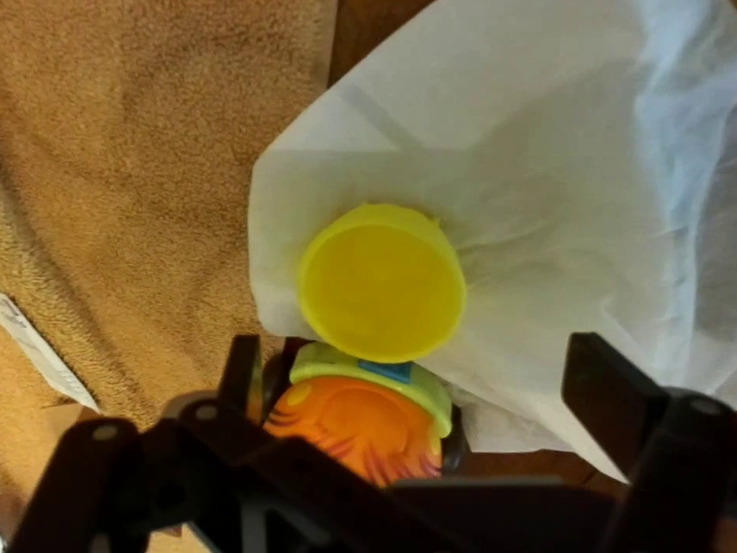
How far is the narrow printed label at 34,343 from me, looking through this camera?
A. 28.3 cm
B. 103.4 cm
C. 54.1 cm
A
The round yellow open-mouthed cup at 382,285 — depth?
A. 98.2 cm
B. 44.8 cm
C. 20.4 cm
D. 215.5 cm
C
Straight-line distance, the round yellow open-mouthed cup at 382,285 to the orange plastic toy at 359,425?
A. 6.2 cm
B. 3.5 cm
A
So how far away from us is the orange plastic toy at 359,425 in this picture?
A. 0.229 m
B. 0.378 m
A
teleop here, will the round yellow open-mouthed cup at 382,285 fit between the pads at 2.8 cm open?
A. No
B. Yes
A
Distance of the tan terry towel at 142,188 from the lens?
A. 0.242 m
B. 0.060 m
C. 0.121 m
A
